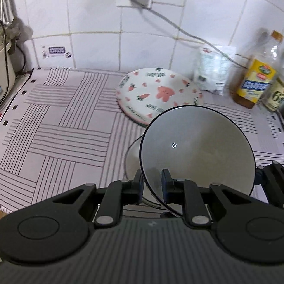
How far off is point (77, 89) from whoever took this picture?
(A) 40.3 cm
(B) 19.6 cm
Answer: (A) 40.3 cm
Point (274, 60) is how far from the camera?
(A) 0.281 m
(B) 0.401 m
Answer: (A) 0.281 m
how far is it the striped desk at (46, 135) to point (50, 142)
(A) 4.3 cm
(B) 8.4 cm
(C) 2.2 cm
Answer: (C) 2.2 cm
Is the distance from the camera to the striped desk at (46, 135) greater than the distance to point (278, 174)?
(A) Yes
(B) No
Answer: (A) Yes
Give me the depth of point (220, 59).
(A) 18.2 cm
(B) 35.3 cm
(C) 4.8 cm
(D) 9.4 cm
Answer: (B) 35.3 cm
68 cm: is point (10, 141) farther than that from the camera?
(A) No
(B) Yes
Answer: (A) No
